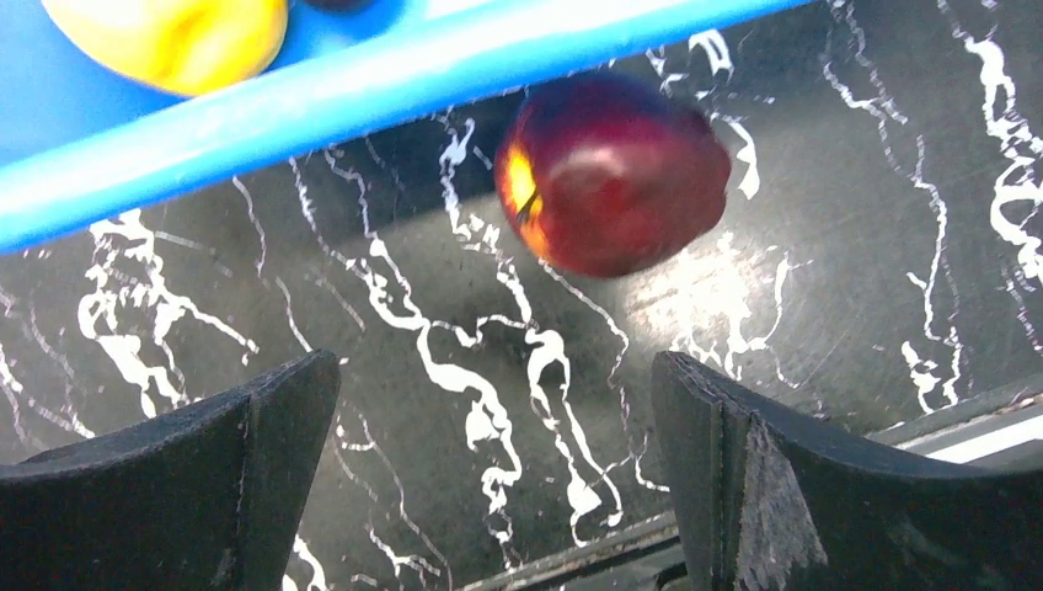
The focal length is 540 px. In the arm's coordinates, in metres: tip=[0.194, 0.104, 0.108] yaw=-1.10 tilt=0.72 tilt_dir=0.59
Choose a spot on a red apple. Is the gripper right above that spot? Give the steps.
Red apple: at (614, 165)
Going straight down, the gripper lands at: (520, 302)
Error right in the image ~ 0.034 m
Error up in the image ~ 0.056 m
Image right, in the arm's axes = (cos(yaw), sin(yaw)) = (cos(-1.10), sin(-1.10)) = (0.454, -0.891)
Image up, in the arm's axes = (-sin(yaw), cos(yaw)) = (0.891, 0.454)
Move = error right * image right + error up * image up = 0.034 * (0.454, -0.891) + 0.056 * (0.891, 0.454) = (0.065, -0.005) m
New position = tip + move = (0.194, 0.104) + (0.065, -0.005) = (0.259, 0.099) m
Length of the move = sqrt(0.065**2 + (-0.005)**2) = 0.065 m
Lined up (within 0.02 m)? 0.065 >= 0.02, so no
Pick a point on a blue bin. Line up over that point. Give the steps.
Blue bin: at (110, 147)
Going straight down, the gripper lands at: (520, 302)
Error right in the image ~ -0.081 m
Error up in the image ~ 0.056 m
Image right, in the arm's axes = (cos(yaw), sin(yaw)) = (cos(-1.10), sin(-1.10)) = (0.454, -0.891)
Image up, in the arm's axes = (-sin(yaw), cos(yaw)) = (0.891, 0.454)
Move = error right * image right + error up * image up = -0.081 * (0.454, -0.891) + 0.056 * (0.891, 0.454) = (0.013, 0.098) m
New position = tip + move = (0.194, 0.104) + (0.013, 0.098) = (0.207, 0.202) m
Length of the move = sqrt(0.013**2 + 0.098**2) = 0.099 m
Lined up to begin with (within 0.02 m)? 0.099 >= 0.02, so no
